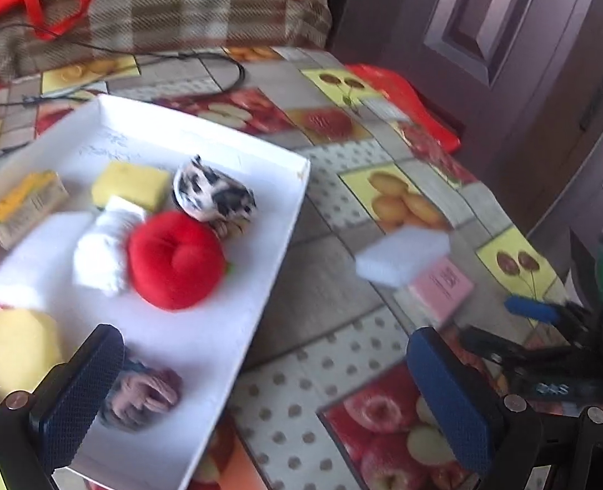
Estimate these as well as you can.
Q: distance from camera to the foam block at pixel (400, 255), in millimetres? Format: JSON
A: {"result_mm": 289}
Q: Find the real distance, not the image one, between the red plush cushion at pixel (175, 261) and the rolled white cloth at pixel (103, 252). Give it in millimetres. Format: JSON
A: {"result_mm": 48}
Q: Please give distance of the foam block at pixel (400, 255) from the yellow-green tissue pack at pixel (28, 208). Give it in millimetres. Format: JSON
A: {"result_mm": 308}
Q: Check whether the distance from the camera to the rolled white cloth at pixel (103, 252) is below 100 millimeters. Format: JSON
A: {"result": false}
Q: Estimate depth: the point at (10, 136). Give it in millimetres. Format: JSON
A: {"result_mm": 286}
Q: The black-and-white patterned scrunchie at pixel (214, 197): more than 330 millimeters from the lens or not? Format: JSON
A: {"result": false}
Q: Of the two, the red plush cushion at pixel (175, 261) and the point at (254, 163), which one is farther back? Format: JSON
A: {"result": "point at (254, 163)"}
Q: Which is at a greater distance from the camera, the yellow sponge at pixel (17, 352) or the point at (106, 106)? Format: JSON
A: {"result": "point at (106, 106)"}
